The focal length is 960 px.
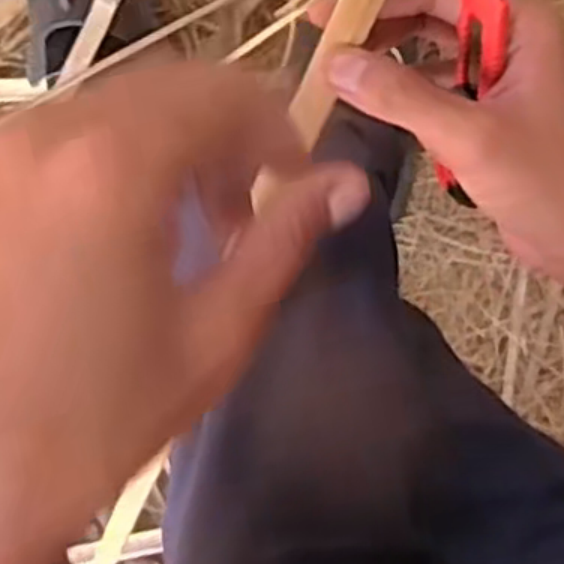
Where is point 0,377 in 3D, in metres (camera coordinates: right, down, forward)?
(-0.061, 0.020, 0.218)

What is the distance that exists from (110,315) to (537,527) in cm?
41.6

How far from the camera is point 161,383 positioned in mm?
231

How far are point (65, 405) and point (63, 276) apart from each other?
29 millimetres

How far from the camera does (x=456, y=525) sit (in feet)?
1.806

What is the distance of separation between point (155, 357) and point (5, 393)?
3.4cm

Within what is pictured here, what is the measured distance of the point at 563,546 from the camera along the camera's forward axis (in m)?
0.568

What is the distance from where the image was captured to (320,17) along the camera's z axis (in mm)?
366

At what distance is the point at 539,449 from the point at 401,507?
13.1 centimetres

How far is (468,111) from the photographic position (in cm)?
35.3

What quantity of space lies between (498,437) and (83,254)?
0.430 meters

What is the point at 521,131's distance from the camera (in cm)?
35.4

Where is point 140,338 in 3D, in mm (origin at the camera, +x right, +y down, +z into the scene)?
(-32, 13, 227)

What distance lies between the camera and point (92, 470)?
226 mm

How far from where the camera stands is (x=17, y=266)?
0.704 feet

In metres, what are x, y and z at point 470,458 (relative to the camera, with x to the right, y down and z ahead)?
(0.109, 0.101, 0.560)

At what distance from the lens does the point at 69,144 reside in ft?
0.720
